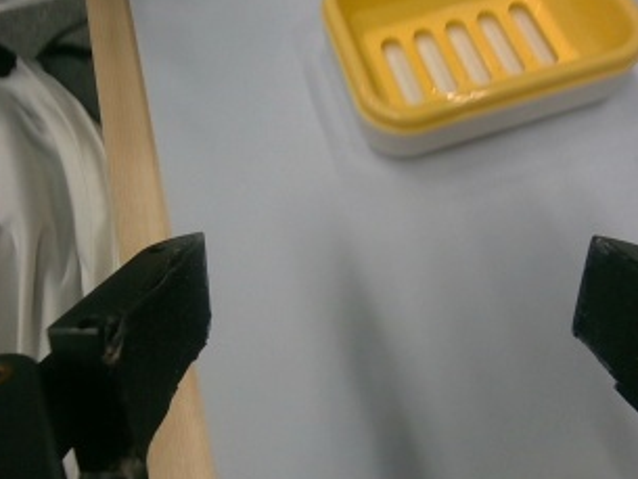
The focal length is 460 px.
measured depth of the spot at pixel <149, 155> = 25.6 cm
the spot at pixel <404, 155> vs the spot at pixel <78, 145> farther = the spot at pixel <78, 145>
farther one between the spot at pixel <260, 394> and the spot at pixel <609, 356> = the spot at pixel <260, 394>
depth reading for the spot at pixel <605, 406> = 17.0 cm
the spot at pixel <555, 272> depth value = 19.0 cm
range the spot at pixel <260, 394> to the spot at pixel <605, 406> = 13.7 cm
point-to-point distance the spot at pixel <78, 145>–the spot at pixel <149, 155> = 5.0 cm
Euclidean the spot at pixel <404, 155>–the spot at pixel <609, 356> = 14.0 cm
